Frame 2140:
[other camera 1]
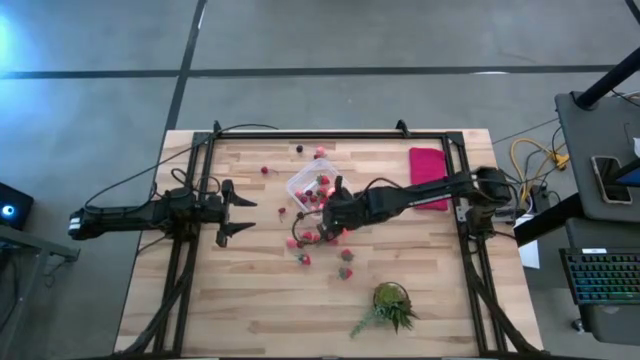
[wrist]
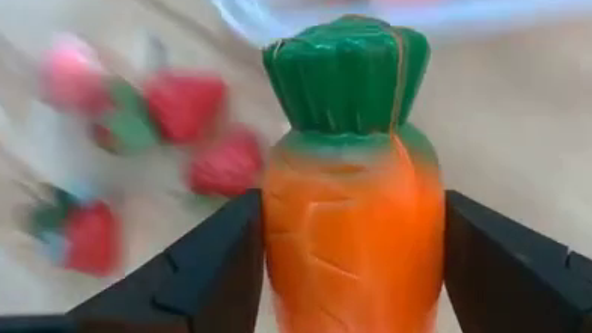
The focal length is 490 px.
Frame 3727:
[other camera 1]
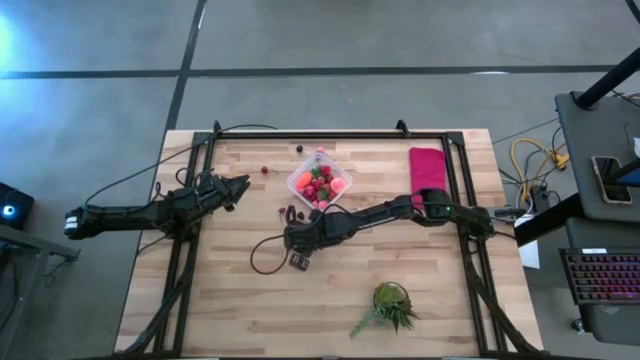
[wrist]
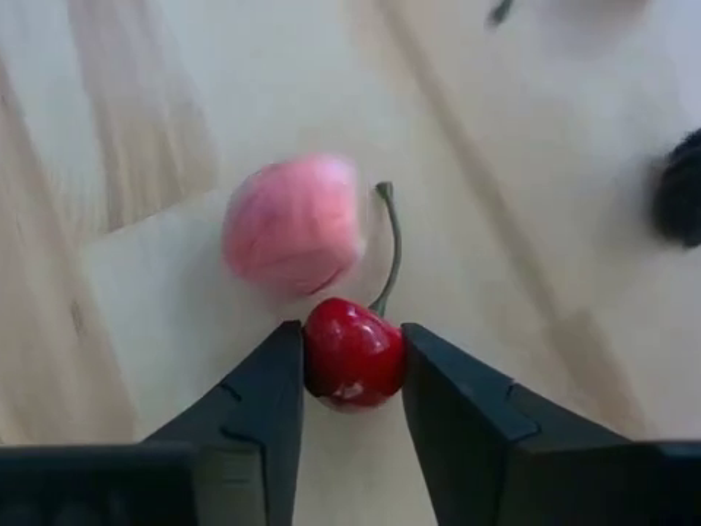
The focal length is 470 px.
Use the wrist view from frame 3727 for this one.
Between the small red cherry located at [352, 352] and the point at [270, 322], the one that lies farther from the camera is the point at [270, 322].
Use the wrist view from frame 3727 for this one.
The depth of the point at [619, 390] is 11.6 centimeters.
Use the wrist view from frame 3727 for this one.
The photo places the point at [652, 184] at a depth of 12.2 centimeters.
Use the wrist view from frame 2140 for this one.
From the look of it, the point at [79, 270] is 21.7 centimeters from the camera.
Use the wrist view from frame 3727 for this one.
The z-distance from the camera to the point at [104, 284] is 11.5 centimeters.
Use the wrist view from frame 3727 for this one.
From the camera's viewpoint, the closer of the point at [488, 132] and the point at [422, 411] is the point at [422, 411].
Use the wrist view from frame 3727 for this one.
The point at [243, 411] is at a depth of 6.5 centimeters.
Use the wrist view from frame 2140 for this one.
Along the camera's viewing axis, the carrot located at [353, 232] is 8.8 centimeters out.
